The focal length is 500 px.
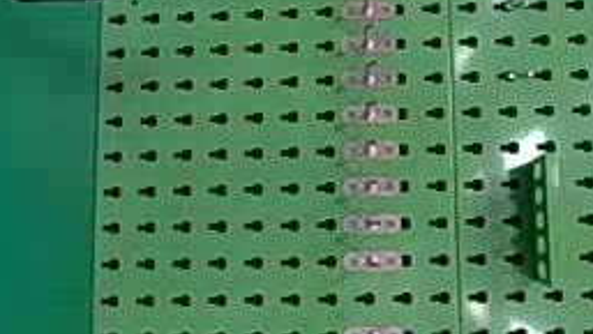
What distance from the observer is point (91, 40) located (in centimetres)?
74.1

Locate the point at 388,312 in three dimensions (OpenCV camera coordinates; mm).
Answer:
(123, 194, 646)

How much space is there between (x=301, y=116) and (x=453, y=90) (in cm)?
21.3

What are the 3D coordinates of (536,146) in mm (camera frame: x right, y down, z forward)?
(333, -29, 660)

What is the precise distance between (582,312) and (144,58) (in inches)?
27.46

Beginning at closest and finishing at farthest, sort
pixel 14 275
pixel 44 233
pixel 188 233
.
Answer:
pixel 14 275
pixel 44 233
pixel 188 233

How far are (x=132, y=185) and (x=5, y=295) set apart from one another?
21.0 cm

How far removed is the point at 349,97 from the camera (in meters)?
0.693

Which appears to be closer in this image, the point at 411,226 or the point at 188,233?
the point at 411,226

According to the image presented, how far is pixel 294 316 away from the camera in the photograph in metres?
0.665

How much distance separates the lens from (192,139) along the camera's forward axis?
720 mm

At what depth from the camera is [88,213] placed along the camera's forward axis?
716 mm

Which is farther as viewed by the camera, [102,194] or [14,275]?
[102,194]

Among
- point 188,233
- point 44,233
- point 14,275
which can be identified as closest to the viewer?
point 14,275

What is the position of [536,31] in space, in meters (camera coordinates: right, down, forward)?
(0.332, -0.189, 0.664)

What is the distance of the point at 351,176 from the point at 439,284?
0.615ft

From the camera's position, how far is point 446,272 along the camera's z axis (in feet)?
2.102

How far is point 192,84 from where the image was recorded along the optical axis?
2.421 feet

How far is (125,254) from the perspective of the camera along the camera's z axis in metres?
0.713

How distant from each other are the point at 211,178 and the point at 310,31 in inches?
9.81

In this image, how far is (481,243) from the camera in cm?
63.9

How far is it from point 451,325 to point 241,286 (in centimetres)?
28.6

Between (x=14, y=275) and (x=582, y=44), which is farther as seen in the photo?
(x=582, y=44)
